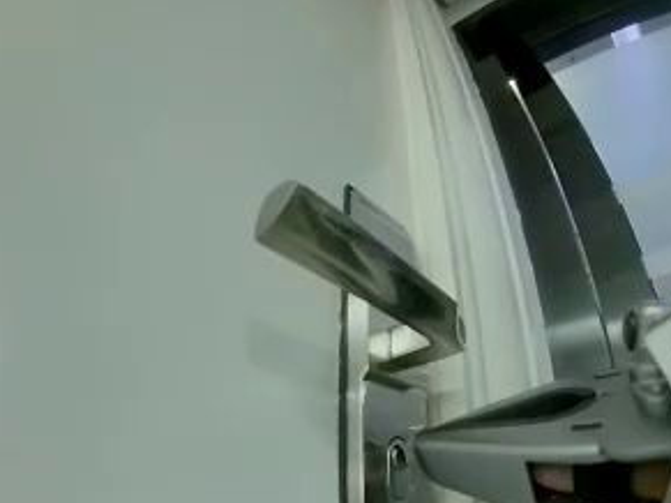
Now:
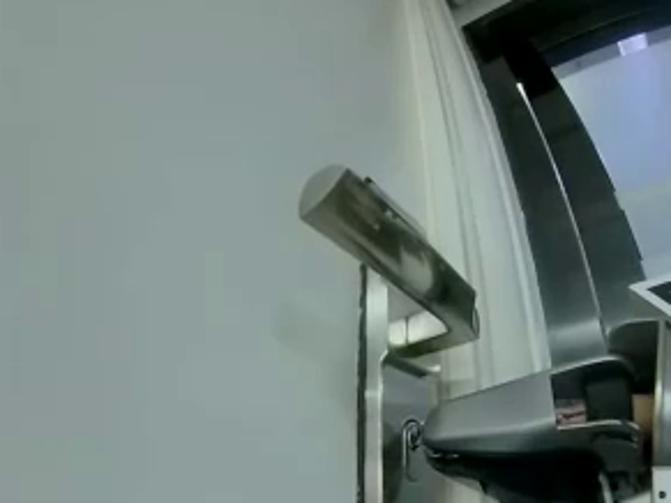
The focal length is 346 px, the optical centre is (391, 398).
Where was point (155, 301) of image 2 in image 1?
[126, 328]
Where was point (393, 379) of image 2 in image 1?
[376, 393]
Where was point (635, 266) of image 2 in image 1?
[635, 262]
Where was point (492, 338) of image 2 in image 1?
[483, 345]
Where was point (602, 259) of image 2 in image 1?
[602, 256]
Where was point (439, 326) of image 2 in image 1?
[421, 339]
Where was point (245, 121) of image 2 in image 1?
[218, 138]
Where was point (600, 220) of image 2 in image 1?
[599, 216]
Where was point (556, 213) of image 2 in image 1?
[554, 210]
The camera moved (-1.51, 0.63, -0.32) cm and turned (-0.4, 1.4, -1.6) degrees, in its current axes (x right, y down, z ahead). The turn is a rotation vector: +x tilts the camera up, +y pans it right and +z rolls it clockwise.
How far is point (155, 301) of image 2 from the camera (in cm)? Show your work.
Same point in image 1: (126, 328)
Lens distortion: too large to triangulate
Estimated depth ≈ 11.8 cm
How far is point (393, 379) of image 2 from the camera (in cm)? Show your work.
Same point in image 1: (376, 393)
Lens distortion: small
Corrected for the turn = (376, 393) rotated by (0.4, -1.4, 1.6) degrees = (368, 390)
Parallax in x = 368 - 393 = -25 px
Pixels from centre = 368 - 391 = -23 px
Depth = (focal length × move right - pixels from centre × move ahead) / parallax = (346 × (-1.51) - (-23) × (-0.32)) / (-25) = (-522.46 - 7.36) / (-25) = -529.82 / (-25) = 21.2 cm
